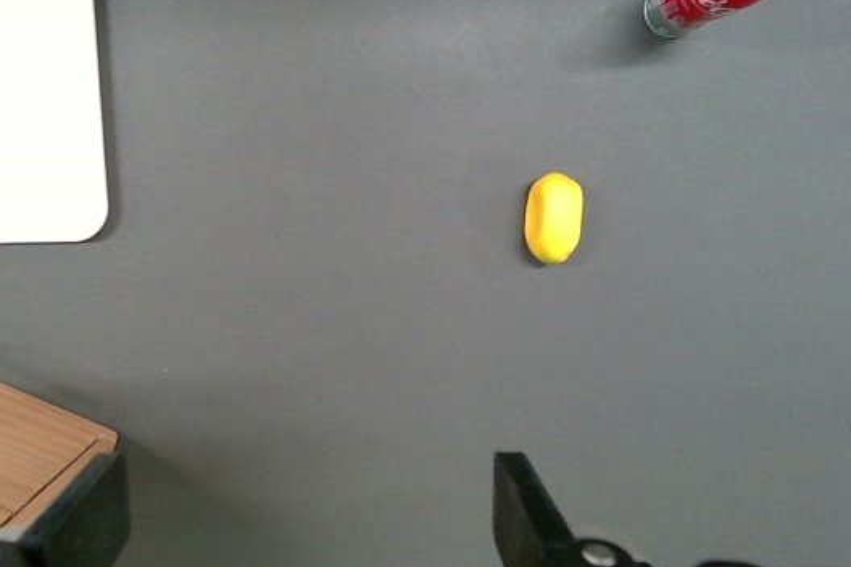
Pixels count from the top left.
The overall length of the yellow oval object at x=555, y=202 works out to 8.1 centimetres.
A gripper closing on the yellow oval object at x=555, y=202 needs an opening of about 4.7 centimetres.
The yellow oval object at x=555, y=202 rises 4.3 centimetres from the work surface.
